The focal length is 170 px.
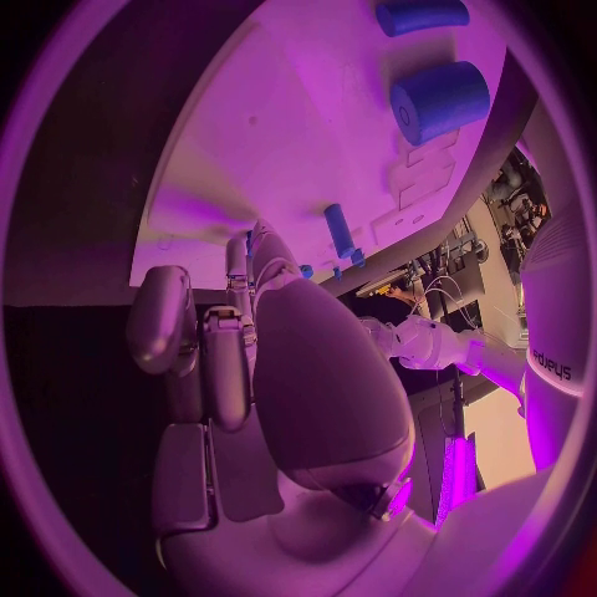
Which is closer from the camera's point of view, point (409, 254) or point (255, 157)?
point (255, 157)

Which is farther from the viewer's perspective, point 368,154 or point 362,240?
point 362,240

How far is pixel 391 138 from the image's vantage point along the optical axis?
0.307ft

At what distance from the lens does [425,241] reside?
42.8 cm

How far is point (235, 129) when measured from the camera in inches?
2.67

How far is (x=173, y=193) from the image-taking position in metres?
0.081

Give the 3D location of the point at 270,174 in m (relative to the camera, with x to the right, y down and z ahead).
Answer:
(-0.016, -0.068, 0.103)

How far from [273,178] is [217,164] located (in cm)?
4.0

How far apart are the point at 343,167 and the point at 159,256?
0.583ft

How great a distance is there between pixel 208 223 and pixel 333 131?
10.6 centimetres

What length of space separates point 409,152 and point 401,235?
0.222m

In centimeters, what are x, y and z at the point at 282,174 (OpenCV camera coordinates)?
(-0.8, -7.0, 10.6)

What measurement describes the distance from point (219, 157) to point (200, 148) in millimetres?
12

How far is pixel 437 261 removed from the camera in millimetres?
657

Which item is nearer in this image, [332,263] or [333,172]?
[333,172]

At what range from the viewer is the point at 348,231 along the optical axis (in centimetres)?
13.2

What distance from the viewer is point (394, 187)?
0.133 metres

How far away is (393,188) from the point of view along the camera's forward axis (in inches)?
5.40

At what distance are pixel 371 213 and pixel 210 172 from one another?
0.595 feet

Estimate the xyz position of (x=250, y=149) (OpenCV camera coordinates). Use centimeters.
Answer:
(-2.5, -6.9, 8.2)

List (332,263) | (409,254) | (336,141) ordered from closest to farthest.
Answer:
1. (336,141)
2. (332,263)
3. (409,254)

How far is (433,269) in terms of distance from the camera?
69.2 cm

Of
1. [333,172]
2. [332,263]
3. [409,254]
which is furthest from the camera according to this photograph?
[409,254]
